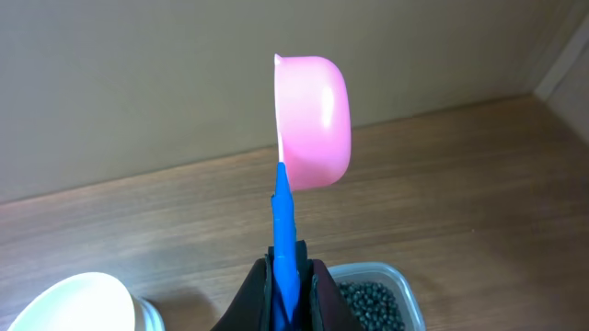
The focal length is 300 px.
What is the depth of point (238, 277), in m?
0.46
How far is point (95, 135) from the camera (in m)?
0.52
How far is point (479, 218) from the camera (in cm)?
46.6
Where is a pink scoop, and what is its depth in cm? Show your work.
Position in the image: (309, 84)
Endpoints: (307, 57), (318, 186)
Apparent size = √((318 - 307)² + (186 - 57)²) = 129 px
Physical size ≈ 5.8 cm
Depth = focal length · physical size / apparent size = 300 · 5.8 / 129 = 13.5 cm
